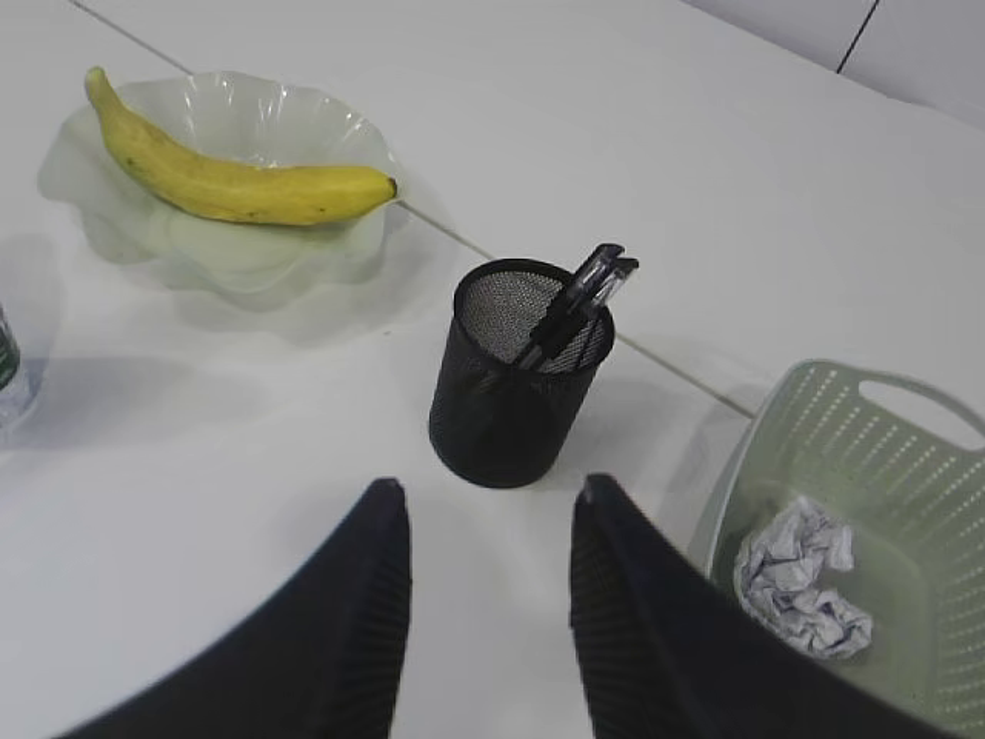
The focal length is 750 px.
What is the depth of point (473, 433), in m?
0.39
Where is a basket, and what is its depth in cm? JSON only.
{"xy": [908, 488], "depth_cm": 42.7}
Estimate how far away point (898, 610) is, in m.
0.41
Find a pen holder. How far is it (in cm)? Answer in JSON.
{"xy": [500, 422], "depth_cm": 37.8}
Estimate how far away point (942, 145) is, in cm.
80.2
